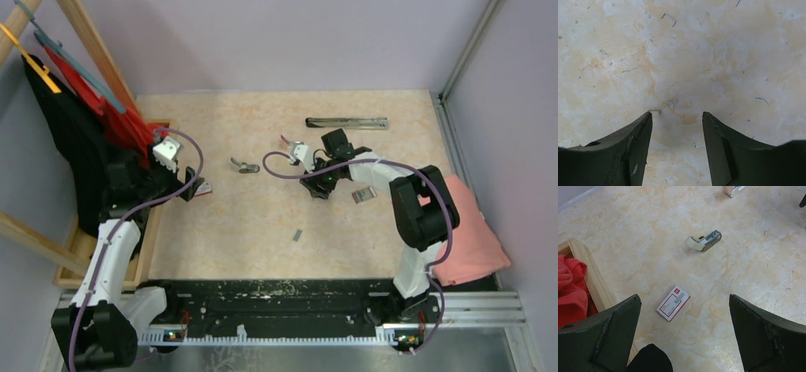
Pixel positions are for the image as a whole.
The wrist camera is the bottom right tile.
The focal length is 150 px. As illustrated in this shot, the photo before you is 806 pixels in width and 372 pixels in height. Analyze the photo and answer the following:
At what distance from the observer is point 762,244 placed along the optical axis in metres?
0.35

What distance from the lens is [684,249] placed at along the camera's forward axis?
1.199 feet

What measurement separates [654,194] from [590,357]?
17.81 inches

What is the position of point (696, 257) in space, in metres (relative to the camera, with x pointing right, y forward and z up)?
(0.029, 0.356, 0.050)

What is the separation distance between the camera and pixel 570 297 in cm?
19.0

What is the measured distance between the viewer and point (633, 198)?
16.91 inches

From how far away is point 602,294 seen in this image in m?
0.30

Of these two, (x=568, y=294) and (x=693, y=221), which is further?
(x=693, y=221)

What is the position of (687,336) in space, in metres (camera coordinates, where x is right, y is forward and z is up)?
(0.007, 0.305, -0.116)

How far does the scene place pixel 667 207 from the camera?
409mm

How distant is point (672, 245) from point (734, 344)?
0.848 feet

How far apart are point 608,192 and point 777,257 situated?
19.46 inches

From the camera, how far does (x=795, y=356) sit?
61 millimetres

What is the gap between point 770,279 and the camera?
1.067 feet

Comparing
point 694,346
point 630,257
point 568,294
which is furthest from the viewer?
point 630,257

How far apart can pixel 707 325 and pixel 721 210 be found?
29.0 centimetres

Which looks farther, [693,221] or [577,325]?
[693,221]
